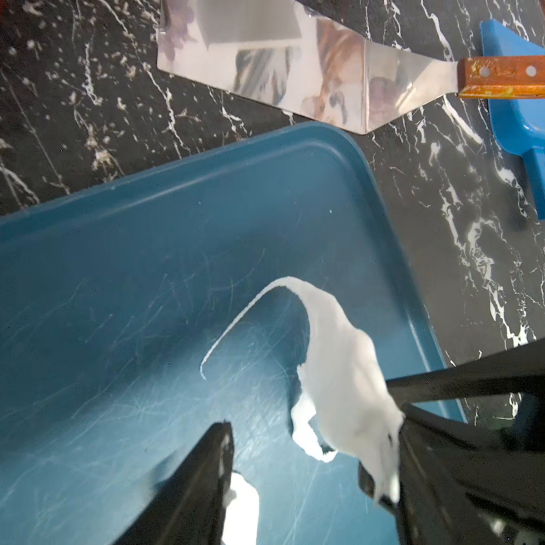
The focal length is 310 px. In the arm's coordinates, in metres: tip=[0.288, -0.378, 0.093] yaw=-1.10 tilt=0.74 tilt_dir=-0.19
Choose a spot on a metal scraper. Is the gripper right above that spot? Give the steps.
Metal scraper: pixel (263, 50)
Where the gripper would land: (244, 383)
Error right in the image ≈ 0.008 m
Error up in the image ≈ 0.179 m
Image right, in the arm's axes = (cos(yaw), sin(yaw)) = (cos(-1.10), sin(-1.10)) = (0.454, -0.891)
Image up, in the arm's axes = (-sin(yaw), cos(yaw)) = (0.891, 0.454)
Move = error right * image right + error up * image up = 0.008 * (0.454, -0.891) + 0.179 * (0.891, 0.454) = (0.163, 0.074) m
Target = tip + move = (0.288, -0.378) + (0.163, 0.074) = (0.451, -0.304) m
Length of the move = sqrt(0.163^2 + 0.074^2) = 0.179 m
Lined up (within 0.02 m)? 0.179 >= 0.02, so no
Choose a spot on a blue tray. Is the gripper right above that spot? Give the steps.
Blue tray: pixel (60, 313)
Where the gripper would land: (244, 383)
Error right in the image ≈ -0.078 m
Error up in the image ≈ 0.035 m
Image right, in the arm's axes = (cos(yaw), sin(yaw)) = (cos(-1.10), sin(-1.10)) = (0.454, -0.891)
Image up, in the arm's axes = (-sin(yaw), cos(yaw)) = (0.891, 0.454)
Move = error right * image right + error up * image up = -0.078 * (0.454, -0.891) + 0.035 * (0.891, 0.454) = (-0.004, 0.085) m
Target = tip + move = (0.288, -0.378) + (-0.004, 0.085) = (0.284, -0.293) m
Length of the move = sqrt((-0.004)^2 + 0.085^2) = 0.085 m
Lined up (within 0.02 m)? 0.085 >= 0.02, so no
